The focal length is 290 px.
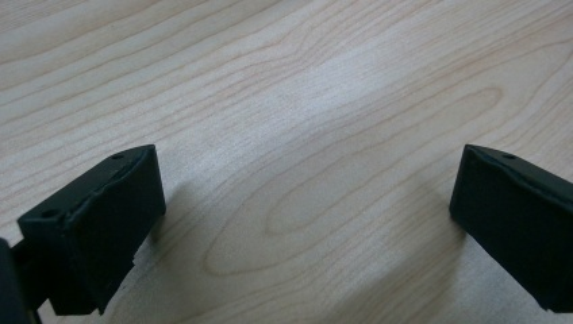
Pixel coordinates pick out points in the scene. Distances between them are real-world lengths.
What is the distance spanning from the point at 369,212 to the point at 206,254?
5.5cm

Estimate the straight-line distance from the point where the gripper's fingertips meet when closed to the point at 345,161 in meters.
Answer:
0.013

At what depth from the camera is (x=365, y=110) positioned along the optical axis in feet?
0.372

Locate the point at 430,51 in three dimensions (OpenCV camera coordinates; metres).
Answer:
(0.062, -0.048, 0.126)

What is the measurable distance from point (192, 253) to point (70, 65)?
0.096 meters

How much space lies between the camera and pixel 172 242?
9.3 centimetres

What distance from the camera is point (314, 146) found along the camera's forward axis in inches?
4.22

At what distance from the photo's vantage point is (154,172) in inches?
3.19

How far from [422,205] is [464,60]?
7.0 centimetres

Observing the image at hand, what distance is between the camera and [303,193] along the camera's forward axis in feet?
0.328

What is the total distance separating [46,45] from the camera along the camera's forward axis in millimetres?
124

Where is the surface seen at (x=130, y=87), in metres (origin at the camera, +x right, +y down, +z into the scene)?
(-0.062, -0.030, 0.117)

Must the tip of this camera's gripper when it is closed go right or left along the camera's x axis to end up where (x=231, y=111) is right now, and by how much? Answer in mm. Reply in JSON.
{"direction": "left", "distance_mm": 31}

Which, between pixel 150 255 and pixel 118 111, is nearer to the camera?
pixel 150 255

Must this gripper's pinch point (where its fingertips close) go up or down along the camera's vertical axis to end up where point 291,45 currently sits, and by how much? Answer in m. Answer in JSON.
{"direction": "up", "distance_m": 0.052}

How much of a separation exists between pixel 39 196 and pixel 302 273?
9.2 cm

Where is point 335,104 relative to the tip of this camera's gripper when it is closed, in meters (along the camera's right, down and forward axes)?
(0.009, -0.024, 0.003)

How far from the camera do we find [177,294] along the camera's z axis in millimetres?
88

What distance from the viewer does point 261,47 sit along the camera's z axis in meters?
0.125

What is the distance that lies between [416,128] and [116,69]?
12.2 cm

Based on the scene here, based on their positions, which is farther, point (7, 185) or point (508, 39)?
point (508, 39)

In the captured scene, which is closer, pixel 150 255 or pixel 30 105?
pixel 150 255

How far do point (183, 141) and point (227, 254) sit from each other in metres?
0.044

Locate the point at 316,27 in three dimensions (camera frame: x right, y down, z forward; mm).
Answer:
(13, -60, 130)

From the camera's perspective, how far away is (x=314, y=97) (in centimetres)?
11.5
